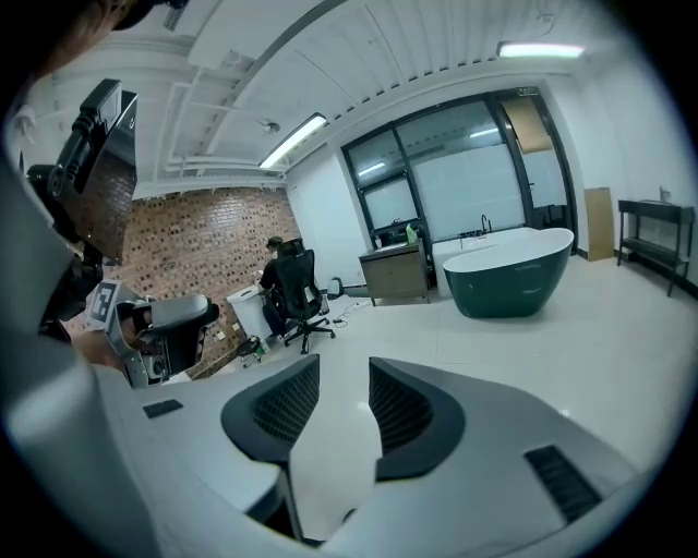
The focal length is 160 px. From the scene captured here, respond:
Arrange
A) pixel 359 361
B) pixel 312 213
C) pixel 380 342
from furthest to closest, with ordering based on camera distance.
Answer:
pixel 312 213 → pixel 380 342 → pixel 359 361

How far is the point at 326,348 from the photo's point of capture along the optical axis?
167.8cm

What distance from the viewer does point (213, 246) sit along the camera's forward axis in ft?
6.18

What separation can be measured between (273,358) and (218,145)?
2.84 meters

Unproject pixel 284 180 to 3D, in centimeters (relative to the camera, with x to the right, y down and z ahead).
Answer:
(-125.1, -196.6, 292.6)

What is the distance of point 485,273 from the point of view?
106.3 cm

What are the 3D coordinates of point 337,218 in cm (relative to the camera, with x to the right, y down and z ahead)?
(-14.8, -102.0, 274.3)

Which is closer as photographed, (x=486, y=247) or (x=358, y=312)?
(x=486, y=247)

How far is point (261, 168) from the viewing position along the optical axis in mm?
2265

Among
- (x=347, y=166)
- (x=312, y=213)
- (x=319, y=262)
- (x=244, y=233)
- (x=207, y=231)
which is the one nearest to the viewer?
(x=207, y=231)

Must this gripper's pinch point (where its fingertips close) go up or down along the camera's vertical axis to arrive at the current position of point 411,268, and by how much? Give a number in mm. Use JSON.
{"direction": "up", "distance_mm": 156}

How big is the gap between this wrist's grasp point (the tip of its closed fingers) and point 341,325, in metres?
2.03

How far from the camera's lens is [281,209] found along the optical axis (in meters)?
2.95

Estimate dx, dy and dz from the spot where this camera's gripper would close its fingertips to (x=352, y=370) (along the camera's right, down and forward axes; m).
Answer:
(0.064, 0.726, 1.168)

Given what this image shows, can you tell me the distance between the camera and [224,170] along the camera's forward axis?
1930 mm

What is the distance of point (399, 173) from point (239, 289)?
2984 mm

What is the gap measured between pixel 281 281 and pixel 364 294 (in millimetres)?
1597

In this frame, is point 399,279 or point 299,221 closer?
point 399,279

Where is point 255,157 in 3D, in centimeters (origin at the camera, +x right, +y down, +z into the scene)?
(-149.1, -198.6, 215.6)

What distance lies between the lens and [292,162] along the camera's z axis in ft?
8.58

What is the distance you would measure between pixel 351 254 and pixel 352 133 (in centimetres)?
206.0

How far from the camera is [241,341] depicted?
81.02 inches

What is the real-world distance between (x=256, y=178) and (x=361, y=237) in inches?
85.49

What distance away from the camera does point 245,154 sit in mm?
1965

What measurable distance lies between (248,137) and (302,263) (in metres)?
2.00

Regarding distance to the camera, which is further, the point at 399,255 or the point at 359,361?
the point at 399,255

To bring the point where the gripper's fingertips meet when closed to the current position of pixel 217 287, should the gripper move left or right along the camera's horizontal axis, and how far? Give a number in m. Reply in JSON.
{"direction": "left", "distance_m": 1.729}
